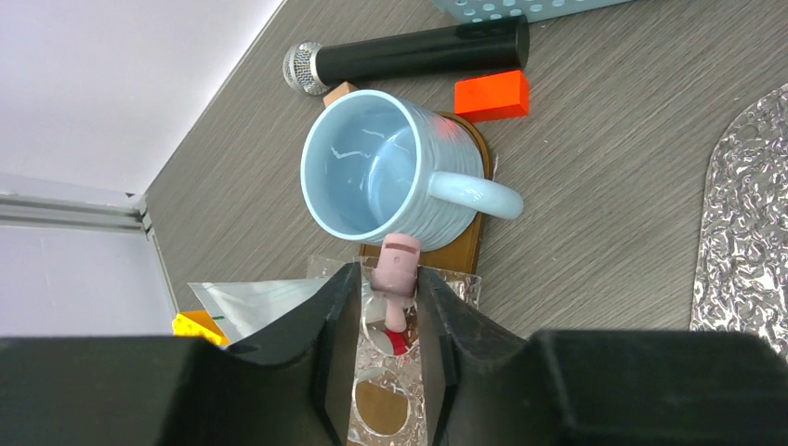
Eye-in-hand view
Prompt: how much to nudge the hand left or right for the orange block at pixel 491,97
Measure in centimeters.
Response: Something like 7.4 cm right.

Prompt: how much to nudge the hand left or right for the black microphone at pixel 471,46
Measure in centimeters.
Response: Something like 6.2 cm right.

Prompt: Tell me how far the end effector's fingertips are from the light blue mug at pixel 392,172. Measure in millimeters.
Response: My estimate: 180 mm.

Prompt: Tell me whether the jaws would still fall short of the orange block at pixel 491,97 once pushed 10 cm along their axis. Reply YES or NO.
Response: YES.

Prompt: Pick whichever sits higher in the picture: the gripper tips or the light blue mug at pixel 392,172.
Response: The light blue mug at pixel 392,172 is higher in the picture.

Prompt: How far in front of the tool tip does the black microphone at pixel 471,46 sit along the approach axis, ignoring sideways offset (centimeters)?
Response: 21.0 cm in the pointing direction.

